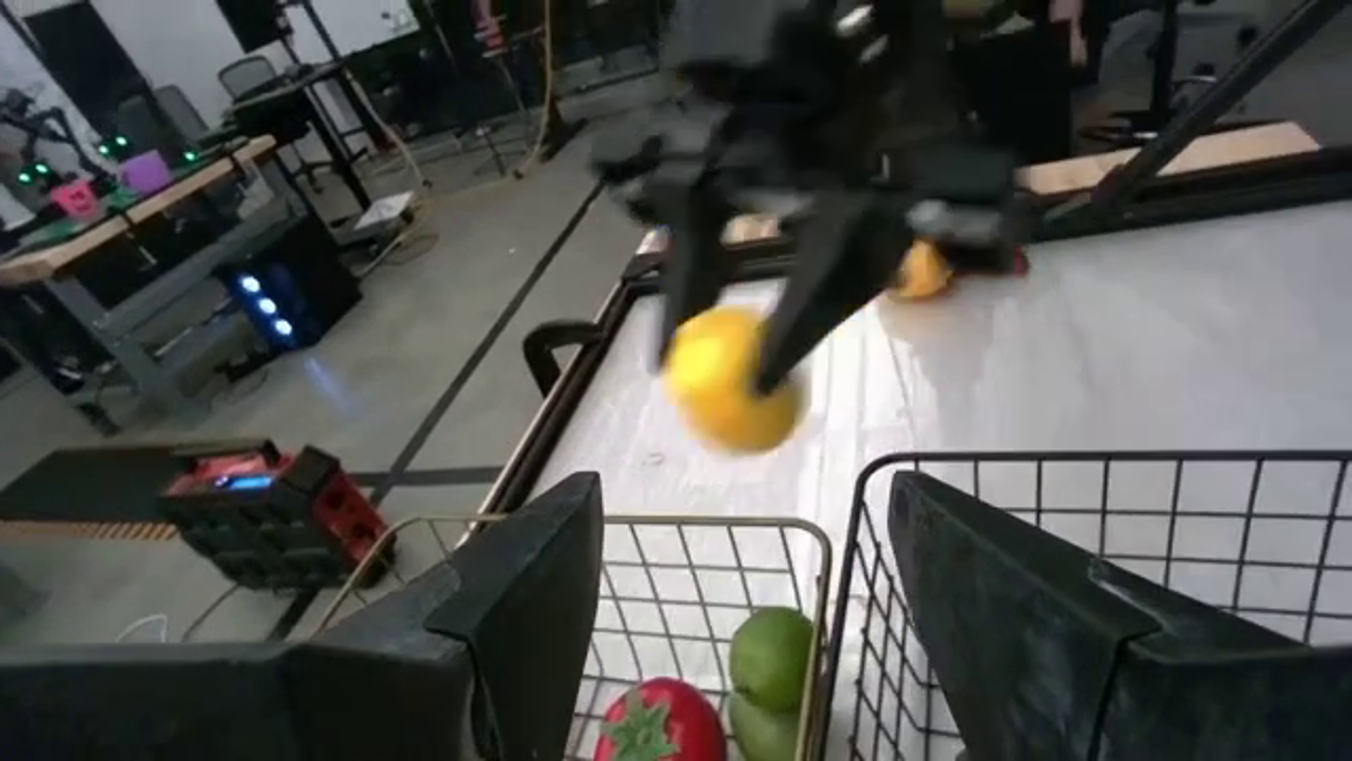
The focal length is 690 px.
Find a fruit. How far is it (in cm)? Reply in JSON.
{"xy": [772, 641], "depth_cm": 34.8}
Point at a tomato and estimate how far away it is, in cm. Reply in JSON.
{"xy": [664, 728], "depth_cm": 33.5}
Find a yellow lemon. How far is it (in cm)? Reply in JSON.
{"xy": [926, 271], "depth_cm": 65.2}
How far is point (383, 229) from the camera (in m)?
4.186
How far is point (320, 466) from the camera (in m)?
1.710
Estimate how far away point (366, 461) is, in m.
2.400
